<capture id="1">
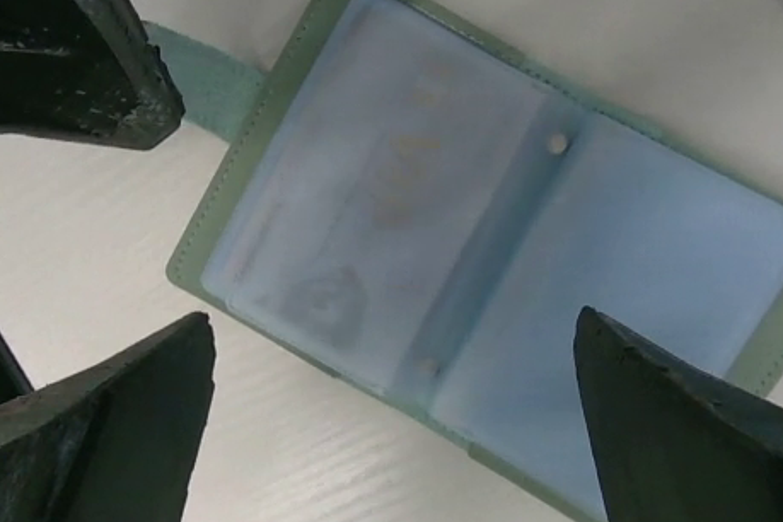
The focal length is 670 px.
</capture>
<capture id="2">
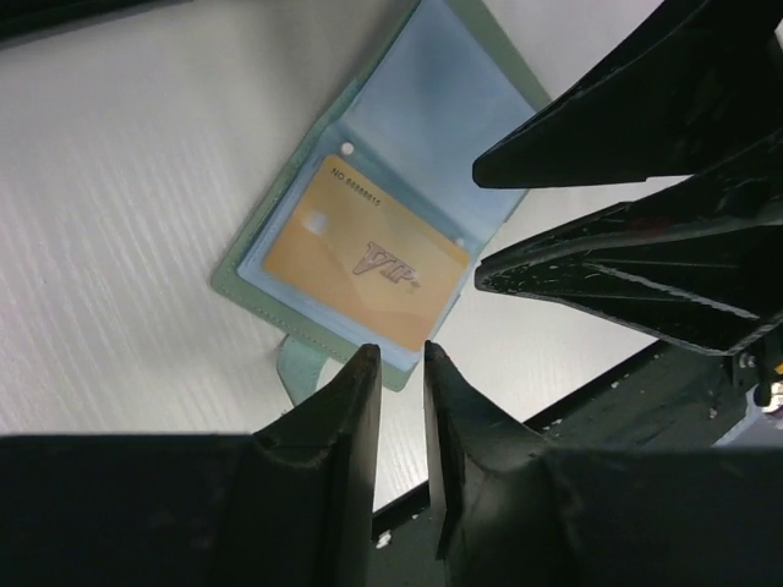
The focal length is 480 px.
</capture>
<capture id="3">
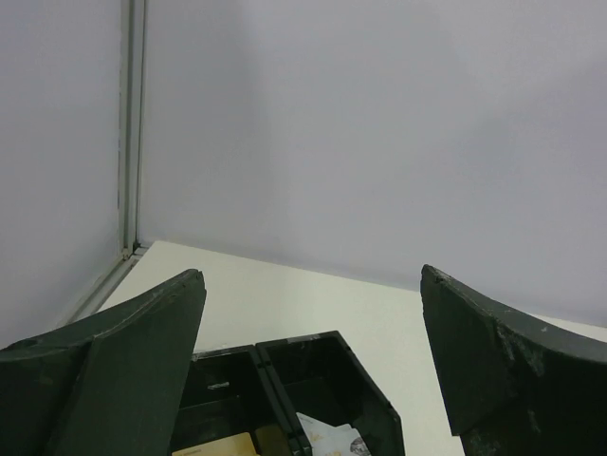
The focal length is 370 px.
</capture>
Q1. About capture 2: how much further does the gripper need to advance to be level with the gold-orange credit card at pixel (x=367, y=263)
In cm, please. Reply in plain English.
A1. 6.3 cm forward.

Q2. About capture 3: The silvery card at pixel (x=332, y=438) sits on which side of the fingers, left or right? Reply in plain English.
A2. From what I can see, right.

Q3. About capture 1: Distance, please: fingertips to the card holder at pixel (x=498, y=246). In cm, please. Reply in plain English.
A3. 4.6 cm in a straight line.

